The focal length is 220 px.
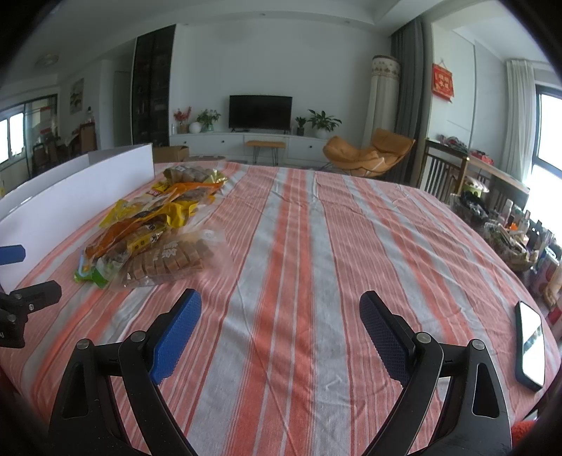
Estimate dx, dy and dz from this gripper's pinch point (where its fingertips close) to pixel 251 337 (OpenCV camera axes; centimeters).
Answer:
(-2.4, 5.3, 3.9)

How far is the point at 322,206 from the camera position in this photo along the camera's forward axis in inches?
16.26

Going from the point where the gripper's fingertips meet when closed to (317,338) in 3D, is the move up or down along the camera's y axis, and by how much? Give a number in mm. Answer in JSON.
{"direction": "down", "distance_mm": 56}

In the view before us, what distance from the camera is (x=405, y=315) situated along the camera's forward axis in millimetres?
187

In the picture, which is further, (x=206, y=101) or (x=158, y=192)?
(x=206, y=101)

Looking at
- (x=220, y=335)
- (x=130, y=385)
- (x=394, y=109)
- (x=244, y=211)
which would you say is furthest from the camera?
(x=394, y=109)

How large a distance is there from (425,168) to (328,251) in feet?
7.805

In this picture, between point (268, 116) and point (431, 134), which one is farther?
point (268, 116)

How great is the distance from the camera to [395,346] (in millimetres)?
66

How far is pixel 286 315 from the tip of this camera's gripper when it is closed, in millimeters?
75

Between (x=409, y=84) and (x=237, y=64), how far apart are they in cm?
227.9

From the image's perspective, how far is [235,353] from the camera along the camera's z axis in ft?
0.502

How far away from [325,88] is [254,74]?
99.7 centimetres

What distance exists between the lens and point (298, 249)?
0.941 ft

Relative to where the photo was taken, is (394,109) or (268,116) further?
(268,116)

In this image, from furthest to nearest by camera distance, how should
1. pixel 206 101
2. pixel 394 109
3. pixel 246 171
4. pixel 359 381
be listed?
pixel 206 101, pixel 394 109, pixel 246 171, pixel 359 381

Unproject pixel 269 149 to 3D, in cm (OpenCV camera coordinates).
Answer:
(-12.5, -110.2, 273.5)

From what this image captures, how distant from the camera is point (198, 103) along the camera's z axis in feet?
8.653

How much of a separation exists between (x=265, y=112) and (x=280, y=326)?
9.976 feet

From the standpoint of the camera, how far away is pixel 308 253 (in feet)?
0.917

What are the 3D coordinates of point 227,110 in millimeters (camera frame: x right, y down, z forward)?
(-735, -1740, 2686)

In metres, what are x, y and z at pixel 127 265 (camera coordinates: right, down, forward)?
(-0.163, 0.036, 0.191)

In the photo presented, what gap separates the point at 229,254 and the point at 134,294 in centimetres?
12.9

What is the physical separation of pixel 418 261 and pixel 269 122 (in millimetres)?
2934

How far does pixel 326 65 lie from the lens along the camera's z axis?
2248mm

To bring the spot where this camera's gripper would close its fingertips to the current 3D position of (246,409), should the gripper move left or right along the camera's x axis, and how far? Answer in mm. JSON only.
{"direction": "left", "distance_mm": 24}

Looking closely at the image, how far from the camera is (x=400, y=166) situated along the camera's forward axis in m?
2.219
